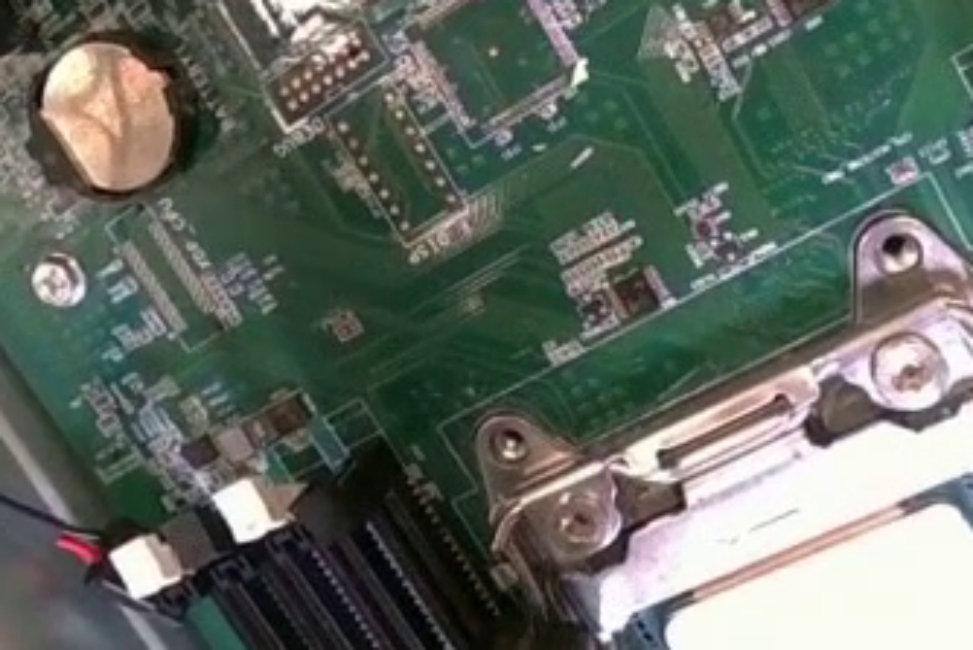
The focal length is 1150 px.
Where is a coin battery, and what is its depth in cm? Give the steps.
Position in the image: (106, 112)
Opposite edges: (109, 42), (109, 193)
Span in pixels = 193 − 42 = 151 px
Physical span ≈ 2.0 cm
Distance from the camera = focal length × physical span / span in pixels = 1150 × 2.0 / 151 = 15.2 cm
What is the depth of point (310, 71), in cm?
15.0
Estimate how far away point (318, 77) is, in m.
0.150
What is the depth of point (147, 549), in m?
0.159
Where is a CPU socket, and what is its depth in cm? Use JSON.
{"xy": [916, 601], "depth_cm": 14.5}
